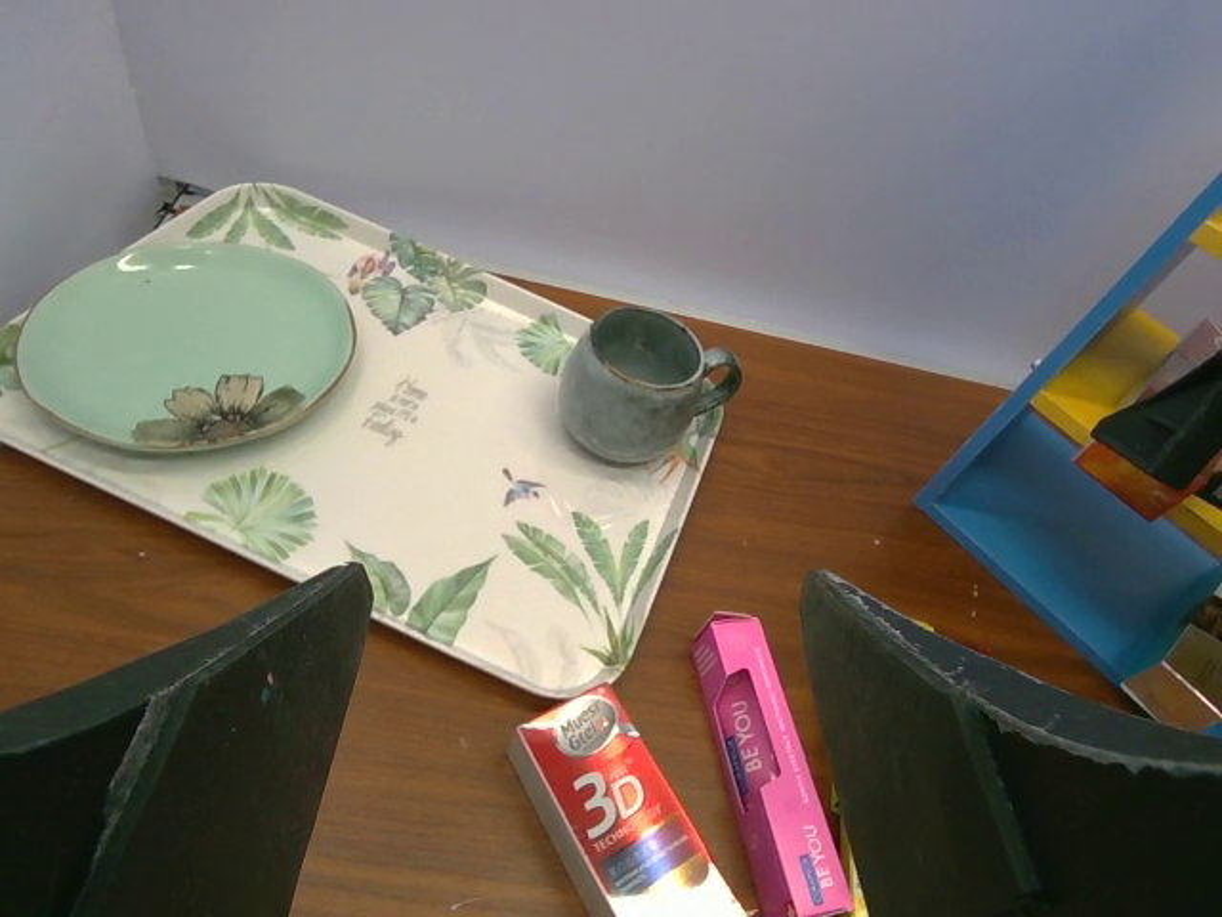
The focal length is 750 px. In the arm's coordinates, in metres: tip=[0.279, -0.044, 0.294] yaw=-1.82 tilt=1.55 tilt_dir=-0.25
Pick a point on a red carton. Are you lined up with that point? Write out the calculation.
Red carton: at (634, 854)
Going straight down, the gripper lands at: (465, 884)
Offset right in the picture ≈ 0.075 m
Offset up in the picture ≈ 0.009 m
Picture right, in the arm's axes = (cos(yaw), sin(yaw)) = (cos(-1.82), sin(-1.82)) = (-0.247, -0.969)
Picture up, in the arm's axes = (-sin(yaw), cos(yaw)) = (0.969, -0.247)
Move = offset right · picture right + offset up · picture up = 0.075 · (-0.247, -0.969) + 0.009 · (0.969, -0.247) = (-0.010, -0.075) m
Target = tip + move = (0.279, -0.044) + (-0.010, -0.075) = (0.269, -0.119) m
Length of the move = √((-0.010)² + (-0.075)²) = 0.076 m
Lined up (within 0.02 m)? 0.076 ≥ 0.02, so no
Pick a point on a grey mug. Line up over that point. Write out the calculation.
Grey mug: at (634, 390)
Going straight down, the gripper lands at: (465, 884)
Offset right in the picture ≈ 0.064 m
Offset up in the picture ≈ 0.263 m
Picture right, in the arm's axes = (cos(yaw), sin(yaw)) = (cos(-1.82), sin(-1.82)) = (-0.247, -0.969)
Picture up, in the arm's axes = (-sin(yaw), cos(yaw)) = (0.969, -0.247)
Move = offset right · picture right + offset up · picture up = 0.064 · (-0.247, -0.969) + 0.263 · (0.969, -0.247) = (0.239, -0.127) m
Target = tip + move = (0.279, -0.044) + (0.239, -0.127) = (0.518, -0.171) m
Length of the move = √(0.239² + (-0.127)²) = 0.271 m
Lined up to begin with (within 0.02 m)? 0.271 ≥ 0.02, so no
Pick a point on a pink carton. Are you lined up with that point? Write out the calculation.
Pink carton: at (783, 822)
Going straight down, the gripper lands at: (465, 884)
Offset right in the picture ≈ 0.155 m
Offset up in the picture ≈ 0.028 m
Picture right, in the arm's axes = (cos(yaw), sin(yaw)) = (cos(-1.82), sin(-1.82)) = (-0.247, -0.969)
Picture up, in the arm's axes = (-sin(yaw), cos(yaw)) = (0.969, -0.247)
Move = offset right · picture right + offset up · picture up = 0.155 · (-0.247, -0.969) + 0.028 · (0.969, -0.247) = (-0.011, -0.157) m
Target = tip + move = (0.279, -0.044) + (-0.011, -0.157) = (0.268, -0.201) m
Length of the move = √((-0.011)² + (-0.157)²) = 0.157 m
Lined up (within 0.02 m)? 0.157 ≥ 0.02, so no
